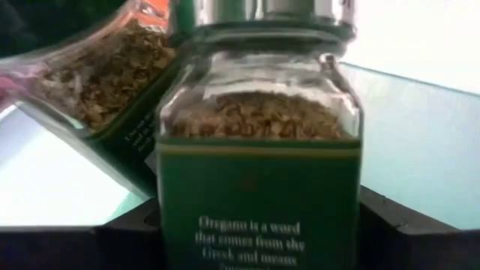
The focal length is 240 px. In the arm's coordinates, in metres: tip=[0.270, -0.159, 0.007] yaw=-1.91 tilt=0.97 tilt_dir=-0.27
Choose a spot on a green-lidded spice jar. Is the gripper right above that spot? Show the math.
Green-lidded spice jar: pixel (260, 112)
Spot straight below the gripper: (264, 179)
Gap right in the picture ≈ 0.000 m
Gap up in the picture ≈ -0.011 m, ignoring height (the point only appears above the landing spot because of the viewpoint)
Picture right, in the arm's axes = (cos(yaw), sin(yaw)) = (cos(-1.91), sin(-1.91)) = (-0.333, -0.943)
Picture up, in the arm's axes = (-sin(yaw), cos(yaw)) = (0.943, -0.333)
Move = gap right · picture right + gap up · picture up = 0.000 · (-0.333, -0.943) + (-0.011) · (0.943, -0.333) = (-0.010, 0.004) m
New position = tip + move = (0.270, -0.159) + (-0.010, 0.004) = (0.260, -0.155) m
Distance to move = √((-0.010)² + 0.004²) = 0.011 m
Lined up (within 0.02 m)? 0.011 < 0.02, so yes
